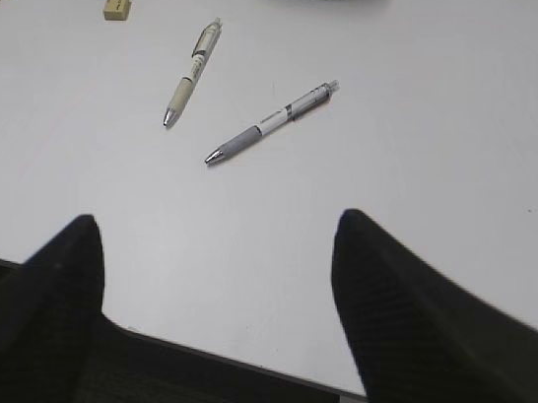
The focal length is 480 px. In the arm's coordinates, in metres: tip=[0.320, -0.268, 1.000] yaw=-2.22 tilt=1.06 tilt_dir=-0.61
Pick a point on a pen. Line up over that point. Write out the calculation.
Pen: pixel (319, 95)
Where the gripper would land: (239, 399)
Error right in the image: about 0.079 m
Error up in the image: about 0.235 m
Image right, in the arm's axes = (cos(yaw), sin(yaw)) = (cos(-2.22), sin(-2.22)) = (-0.605, -0.797)
Image up, in the arm's axes = (-sin(yaw), cos(yaw)) = (0.797, -0.605)
Move = error right * image right + error up * image up = 0.079 * (-0.605, -0.797) + 0.235 * (0.797, -0.605) = (0.139, -0.205) m
Goal = tip + move = (0.320, -0.268) + (0.139, -0.205) = (0.459, -0.473) m
Distance to move = sqrt(0.139^2 + (-0.205)^2) = 0.248 m
Lined up to begin with (within 0.02 m)? 0.248 >= 0.02, so no
